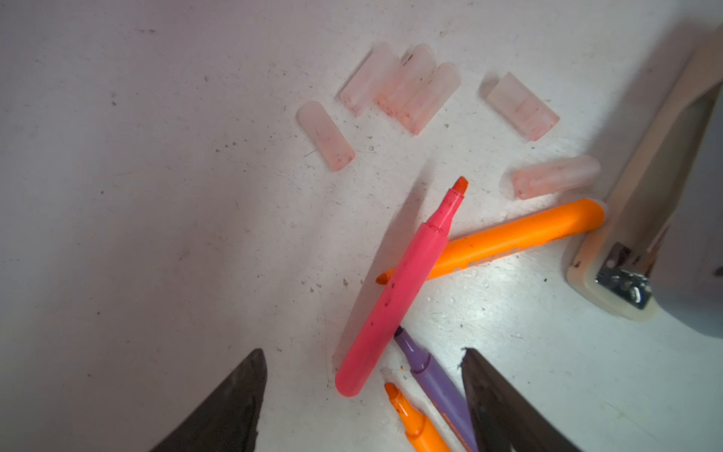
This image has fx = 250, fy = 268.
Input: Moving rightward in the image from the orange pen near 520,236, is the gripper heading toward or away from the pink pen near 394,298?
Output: Away from.
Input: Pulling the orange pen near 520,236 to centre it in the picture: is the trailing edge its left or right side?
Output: Right.
